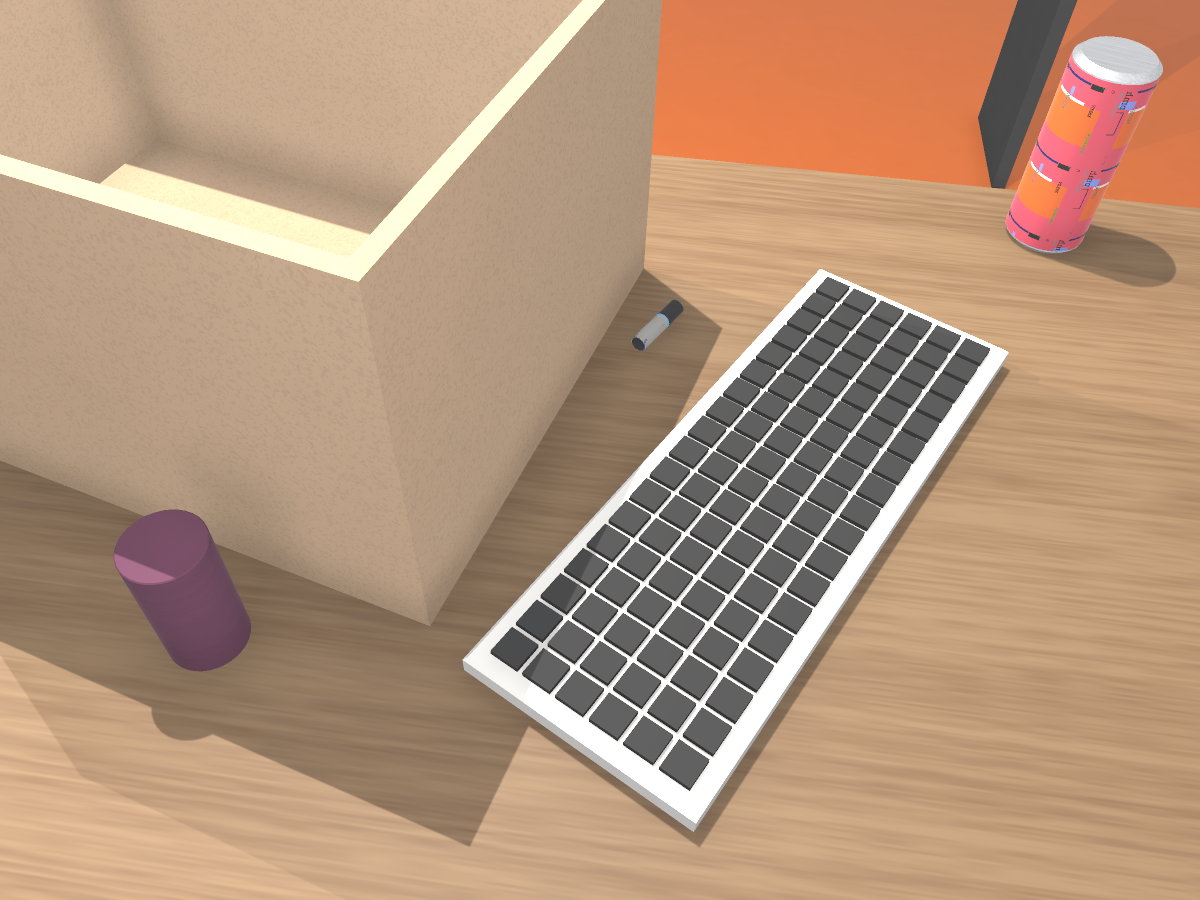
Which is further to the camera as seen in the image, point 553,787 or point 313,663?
point 313,663

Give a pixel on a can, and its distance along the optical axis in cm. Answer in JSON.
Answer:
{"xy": [1082, 142], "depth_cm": 63.3}

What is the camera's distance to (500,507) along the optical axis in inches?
21.56

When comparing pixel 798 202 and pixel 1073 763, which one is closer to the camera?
pixel 1073 763

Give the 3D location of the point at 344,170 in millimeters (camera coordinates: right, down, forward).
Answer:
(-180, -197, 712)

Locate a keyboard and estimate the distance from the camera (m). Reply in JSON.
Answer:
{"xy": [737, 543], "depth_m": 0.515}

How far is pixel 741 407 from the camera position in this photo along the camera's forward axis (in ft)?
1.893

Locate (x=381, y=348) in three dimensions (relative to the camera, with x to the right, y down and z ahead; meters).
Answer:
(-0.078, -0.036, 0.362)

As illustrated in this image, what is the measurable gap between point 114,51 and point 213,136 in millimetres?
81

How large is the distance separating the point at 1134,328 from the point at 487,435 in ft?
1.434

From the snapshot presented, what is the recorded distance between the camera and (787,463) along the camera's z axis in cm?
55.5

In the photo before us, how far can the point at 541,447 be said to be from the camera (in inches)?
22.71

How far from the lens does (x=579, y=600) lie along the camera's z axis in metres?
0.495

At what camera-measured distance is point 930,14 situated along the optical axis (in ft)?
9.264

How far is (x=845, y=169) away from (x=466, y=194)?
2.107m

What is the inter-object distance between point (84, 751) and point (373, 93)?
0.425 meters

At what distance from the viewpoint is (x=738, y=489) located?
538mm

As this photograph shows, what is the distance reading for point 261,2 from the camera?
0.635m
